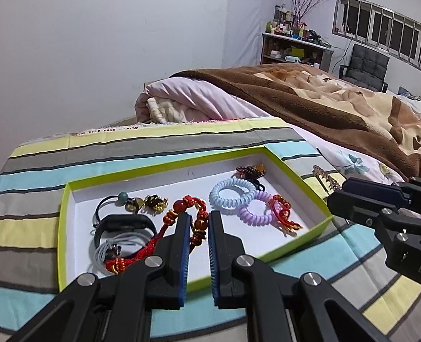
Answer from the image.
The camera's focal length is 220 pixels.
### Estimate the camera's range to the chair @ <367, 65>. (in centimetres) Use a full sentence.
The chair @ <367, 65> has a depth from the camera of 165.0 centimetres.

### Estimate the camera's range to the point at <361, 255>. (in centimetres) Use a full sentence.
The point at <361, 255> has a depth from the camera of 20.8 centimetres.

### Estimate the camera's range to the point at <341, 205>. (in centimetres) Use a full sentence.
The point at <341, 205> has a depth from the camera of 13.4 centimetres.

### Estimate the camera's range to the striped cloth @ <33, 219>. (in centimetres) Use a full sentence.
The striped cloth @ <33, 219> has a depth from the camera of 20.2 centimetres.

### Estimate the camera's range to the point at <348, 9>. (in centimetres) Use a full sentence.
The point at <348, 9> has a depth from the camera of 158.5 centimetres.

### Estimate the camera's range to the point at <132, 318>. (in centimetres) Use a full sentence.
The point at <132, 318> has a depth from the camera of 4.6 centimetres.

